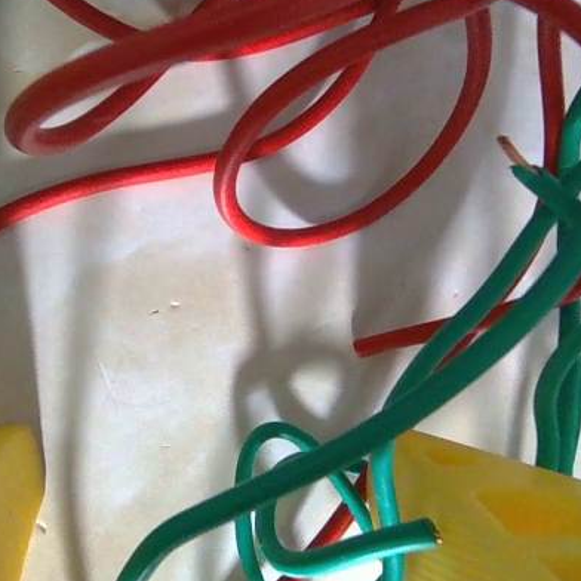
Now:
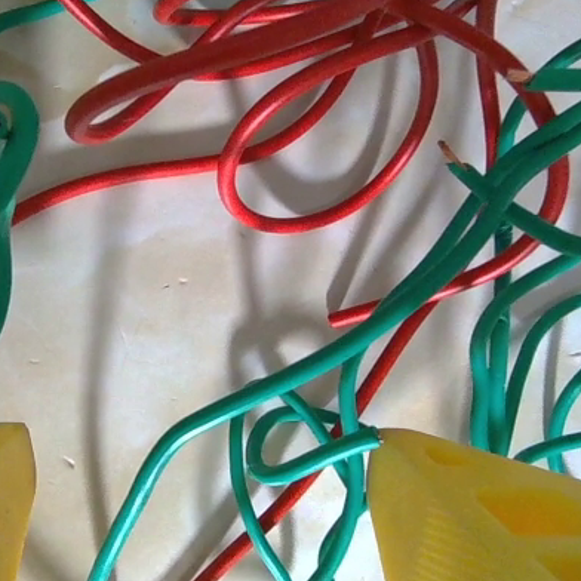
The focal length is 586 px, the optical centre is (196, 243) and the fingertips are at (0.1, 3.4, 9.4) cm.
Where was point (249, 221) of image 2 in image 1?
[253, 235]
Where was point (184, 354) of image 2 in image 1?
[177, 393]
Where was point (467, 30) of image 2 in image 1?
out of view
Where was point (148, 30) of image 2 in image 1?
out of view
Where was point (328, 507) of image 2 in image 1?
[352, 570]
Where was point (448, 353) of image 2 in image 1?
[493, 382]
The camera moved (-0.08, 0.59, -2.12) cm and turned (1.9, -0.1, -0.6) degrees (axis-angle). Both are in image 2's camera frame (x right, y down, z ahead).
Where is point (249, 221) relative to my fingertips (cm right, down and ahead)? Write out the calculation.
Same point in image 1: (253, 235)
Lens distortion: small
Corrected for the turn = (253, 235) rotated by (-1.9, 0.1, 0.6) degrees = (254, 255)
Shift in y = 255 - 221 = 34 px
Pixels from centre = 255 - 243 = 12 px
Depth = (focal length · move down - pixels from centre · move ahead) / shift = (586 · 0.59 - 12 · (-2.12)) / 34 = (345.74 - (-25.44)) / 34 = 371.18 / 34 = 10.9 cm
Right of the camera = (x - centre x) · depth / focal length = (249 - 196) · 10.9 / 586 = 1.0 cm
Down from the camera = (y - centre y) · depth / focal length = (221 - 243) · 10.9 / 586 = -0.4 cm
Offset = (right, down, depth) - fingertips = (1.0, -0.4, 10.9) - (0.1, 3.4, 9.4) = (0.9, -3.8, 1.5) cm
Would the fingertips close on that exact spot? no
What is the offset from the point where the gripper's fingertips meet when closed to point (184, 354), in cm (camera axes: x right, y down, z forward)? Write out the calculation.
Same point in image 1: (177, 393)
Lens distortion: small
Corrected for the turn = (177, 393) rotated by (-1.9, 0.1, 0.6) degrees = (176, 414)
Shift in y = 414 - 354 = 60 px
Pixels from centre = 414 - 243 = 171 px
Depth = (focal length · move down - pixels from centre · move ahead) / shift = (586 · 0.59 - 171 · (-2.12)) / 60 = (345.74 - (-362.52)) / 60 = 708.26 / 60 = 11.8 cm
Right of the camera = (x - centre x) · depth / focal length = (184 - 196) · 11.8 / 586 = -0.2 cm
Down from the camera = (y - centre y) · depth / focal length = (354 - 243) · 11.8 / 586 = 2.2 cm
Offset = (right, down, depth) - fingertips = (-0.2, 2.2, 11.8) - (0.1, 3.4, 9.4) = (-0.3, -1.2, 2.4) cm
Would the fingertips close on that exact spot? no
